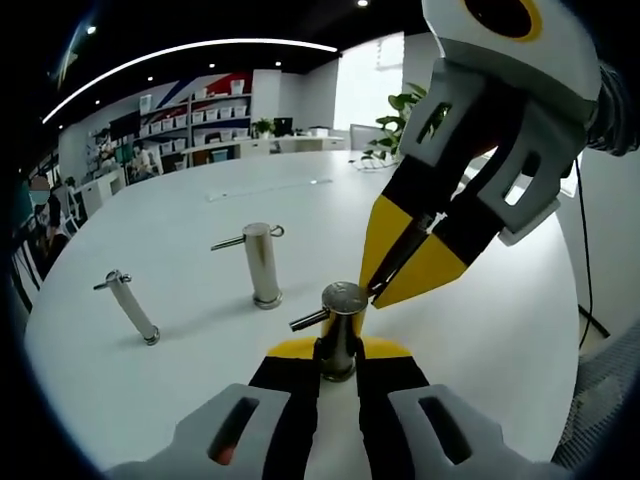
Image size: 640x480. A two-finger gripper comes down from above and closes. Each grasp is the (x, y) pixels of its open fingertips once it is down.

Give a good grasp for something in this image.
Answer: [[220, 295], [284, 248]]

